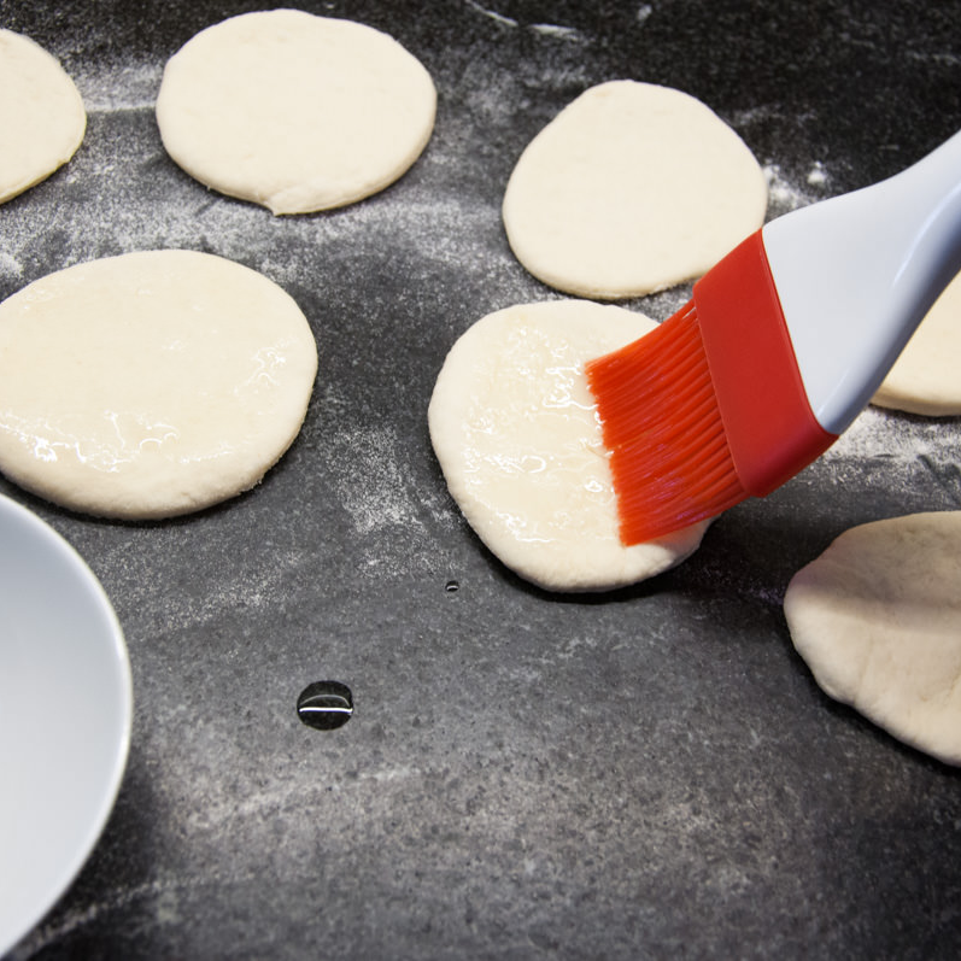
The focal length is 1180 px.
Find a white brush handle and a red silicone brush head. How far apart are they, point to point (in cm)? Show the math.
White brush handle: at (943, 214), depth ≈ 22.0 cm
Red silicone brush head: at (705, 403), depth ≈ 25.2 cm
Offset in the image plane ≈ 5.1 cm
Depth offset = 25.2 − 22.0 = 3.2 cm
Distance = √(offset in the image plane² + depth offset²) = √(5.1² + 3.2²) = 6.0 cm
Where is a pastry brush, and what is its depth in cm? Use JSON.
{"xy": [843, 296], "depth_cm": 23.1}
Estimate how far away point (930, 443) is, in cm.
30.8
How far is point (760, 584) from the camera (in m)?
0.279
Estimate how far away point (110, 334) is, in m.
0.284
